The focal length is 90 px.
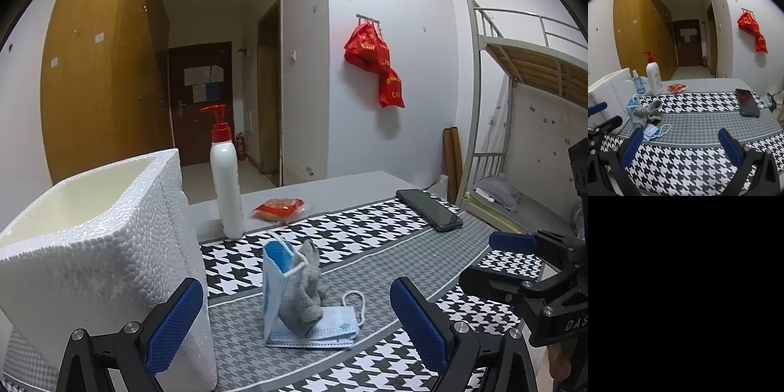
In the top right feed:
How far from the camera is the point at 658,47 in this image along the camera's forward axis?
173.7cm

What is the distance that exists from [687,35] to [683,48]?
24.21 inches

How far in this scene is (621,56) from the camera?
48.32 inches

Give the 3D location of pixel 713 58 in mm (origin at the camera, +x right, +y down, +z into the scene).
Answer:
(846, -1192, 2501)

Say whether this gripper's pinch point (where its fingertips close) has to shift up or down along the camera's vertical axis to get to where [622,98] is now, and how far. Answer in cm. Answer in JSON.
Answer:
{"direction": "up", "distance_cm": 4.4}

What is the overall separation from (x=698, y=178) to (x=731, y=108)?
24.1 centimetres

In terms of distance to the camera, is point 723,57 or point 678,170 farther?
point 723,57

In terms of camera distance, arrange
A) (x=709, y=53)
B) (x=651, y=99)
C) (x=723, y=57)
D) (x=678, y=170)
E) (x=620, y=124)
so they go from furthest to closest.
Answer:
(x=709, y=53) → (x=723, y=57) → (x=651, y=99) → (x=678, y=170) → (x=620, y=124)

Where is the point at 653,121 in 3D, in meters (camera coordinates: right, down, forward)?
(-0.094, 0.067, 0.249)

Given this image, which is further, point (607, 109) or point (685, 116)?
point (685, 116)

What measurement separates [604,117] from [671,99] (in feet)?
0.83

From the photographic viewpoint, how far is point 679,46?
336.2 cm

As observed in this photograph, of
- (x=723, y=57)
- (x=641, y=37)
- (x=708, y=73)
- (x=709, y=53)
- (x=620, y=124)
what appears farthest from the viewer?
(x=708, y=73)

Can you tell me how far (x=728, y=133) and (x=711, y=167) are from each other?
4.36 inches

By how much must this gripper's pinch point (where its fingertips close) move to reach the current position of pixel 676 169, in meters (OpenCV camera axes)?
(-0.010, 0.101, 0.018)

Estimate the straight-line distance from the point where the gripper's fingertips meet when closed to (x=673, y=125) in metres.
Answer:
0.13

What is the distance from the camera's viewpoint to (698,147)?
0.19 metres

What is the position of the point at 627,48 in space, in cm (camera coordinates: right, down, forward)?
(-95.5, -85.2, 115.9)

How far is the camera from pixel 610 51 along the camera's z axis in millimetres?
1007

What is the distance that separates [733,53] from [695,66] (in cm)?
286.7

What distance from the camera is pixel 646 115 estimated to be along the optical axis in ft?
0.75

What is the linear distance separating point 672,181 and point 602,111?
0.23 meters

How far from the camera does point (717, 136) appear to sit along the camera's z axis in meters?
0.21

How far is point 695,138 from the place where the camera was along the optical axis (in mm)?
209

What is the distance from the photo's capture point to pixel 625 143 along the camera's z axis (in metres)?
0.07

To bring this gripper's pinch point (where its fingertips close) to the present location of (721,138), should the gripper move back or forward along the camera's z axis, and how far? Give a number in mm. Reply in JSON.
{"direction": "back", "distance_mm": 28}
